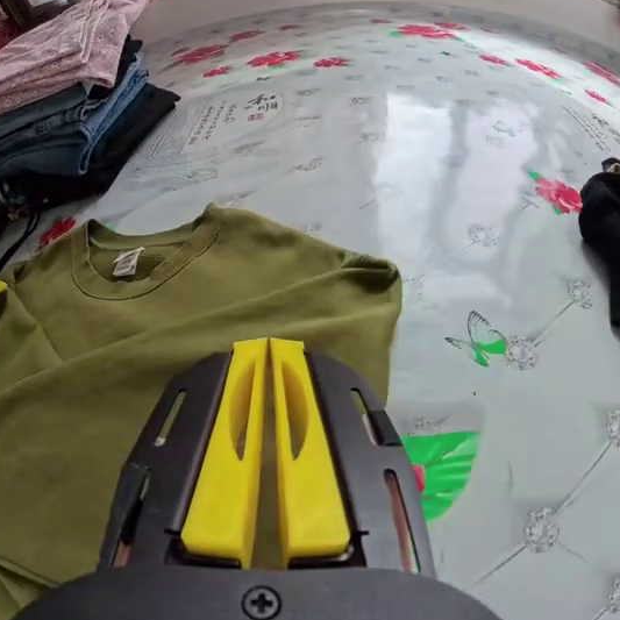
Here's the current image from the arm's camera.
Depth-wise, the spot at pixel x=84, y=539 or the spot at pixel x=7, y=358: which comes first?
the spot at pixel x=84, y=539
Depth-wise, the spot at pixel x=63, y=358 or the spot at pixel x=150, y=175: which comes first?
the spot at pixel x=63, y=358
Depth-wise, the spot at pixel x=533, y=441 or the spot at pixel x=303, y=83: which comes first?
the spot at pixel x=533, y=441
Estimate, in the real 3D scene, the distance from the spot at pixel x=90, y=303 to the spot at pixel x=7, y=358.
19.7 centimeters
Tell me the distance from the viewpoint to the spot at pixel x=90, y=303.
43.5 centimeters
